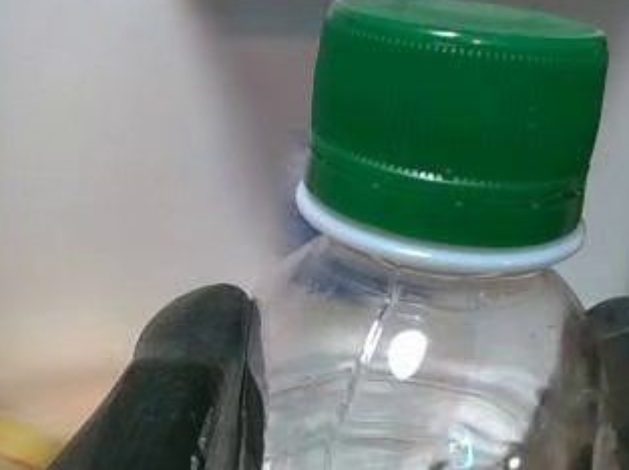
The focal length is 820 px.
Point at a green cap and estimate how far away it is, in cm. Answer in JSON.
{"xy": [457, 109], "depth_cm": 7.0}
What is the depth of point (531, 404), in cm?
8.7
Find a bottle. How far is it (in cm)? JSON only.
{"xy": [461, 384], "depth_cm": 8.5}
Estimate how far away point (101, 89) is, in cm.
28.9
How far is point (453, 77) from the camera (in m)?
0.07
